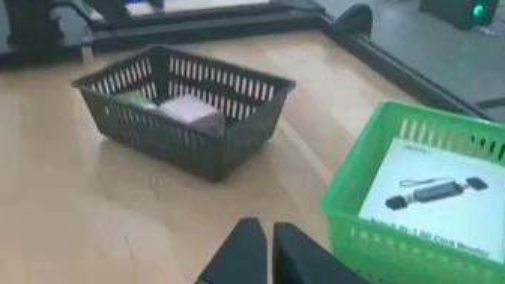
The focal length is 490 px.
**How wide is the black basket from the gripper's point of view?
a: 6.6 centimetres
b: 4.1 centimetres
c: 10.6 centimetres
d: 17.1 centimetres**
d

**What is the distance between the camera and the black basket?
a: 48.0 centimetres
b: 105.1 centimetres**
a

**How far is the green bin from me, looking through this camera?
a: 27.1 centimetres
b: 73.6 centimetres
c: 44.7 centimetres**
a

